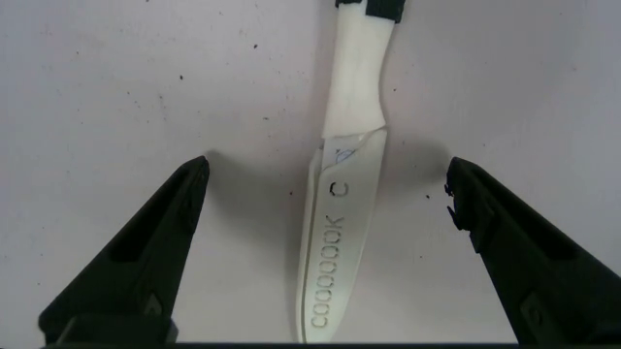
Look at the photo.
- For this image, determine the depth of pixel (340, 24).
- Estimated at 0.110 metres.
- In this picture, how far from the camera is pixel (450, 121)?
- Maybe 0.124 metres.
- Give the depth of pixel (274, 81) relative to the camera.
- 0.119 metres, roughly.
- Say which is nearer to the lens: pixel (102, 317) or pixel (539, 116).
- The closer one is pixel (102, 317).
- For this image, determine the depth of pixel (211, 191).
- I'd say 0.135 metres.
